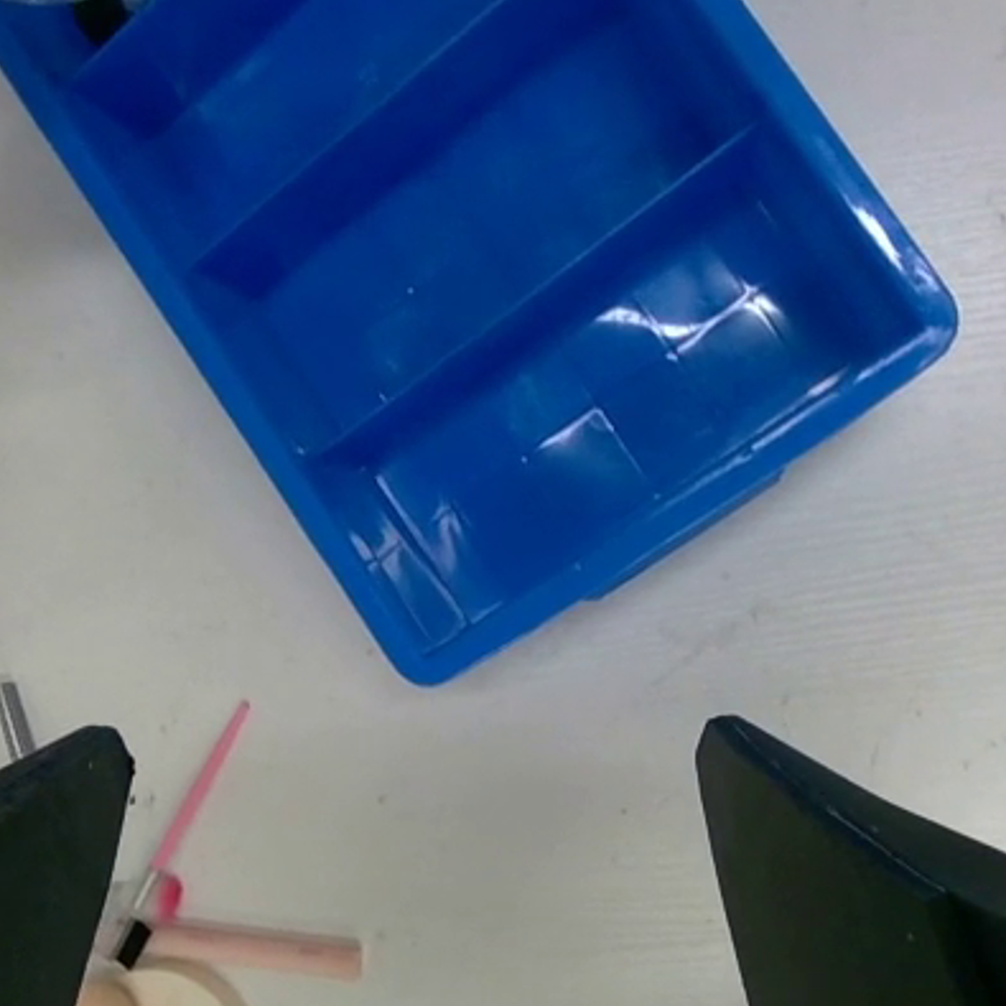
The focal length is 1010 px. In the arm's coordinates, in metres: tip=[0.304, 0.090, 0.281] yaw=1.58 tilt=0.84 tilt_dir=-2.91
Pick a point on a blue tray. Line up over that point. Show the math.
Blue tray: at (495, 179)
Going straight down, the gripper lands at: (593, 619)
Gap right in the picture ≈ -0.033 m
Gap up in the picture ≈ 0.168 m
Picture right, in the arm's axes = (cos(yaw), sin(yaw)) = (cos(1.58), sin(1.58)) = (-0.009, 1.000)
Picture up, in the arm's axes = (-sin(yaw), cos(yaw)) = (-1.000, -0.009)
Move = gap right × picture right + gap up × picture up = -0.033 × (-0.009, 1.000) + 0.168 × (-1.000, -0.009) = (-0.168, -0.035) m
Target = tip + move = (0.304, 0.090) + (-0.168, -0.035) = (0.136, 0.055) m
Distance to move = √((-0.168)² + (-0.035)²) = 0.172 m
Already lined up (within 0.02 m)? 0.172 ≥ 0.02, so no
